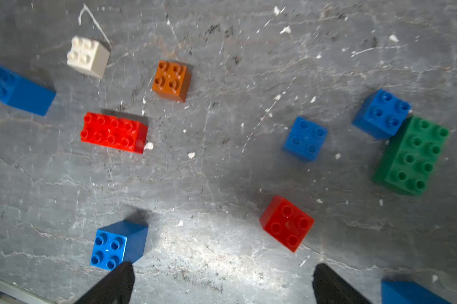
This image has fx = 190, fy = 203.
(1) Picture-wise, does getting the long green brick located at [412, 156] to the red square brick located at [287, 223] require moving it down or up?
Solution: Down
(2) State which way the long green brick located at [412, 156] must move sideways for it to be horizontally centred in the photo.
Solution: Left
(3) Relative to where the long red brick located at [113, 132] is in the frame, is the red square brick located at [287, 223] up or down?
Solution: Down
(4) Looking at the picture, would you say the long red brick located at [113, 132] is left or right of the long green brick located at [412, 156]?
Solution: Left
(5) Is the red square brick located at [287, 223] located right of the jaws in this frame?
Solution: Yes
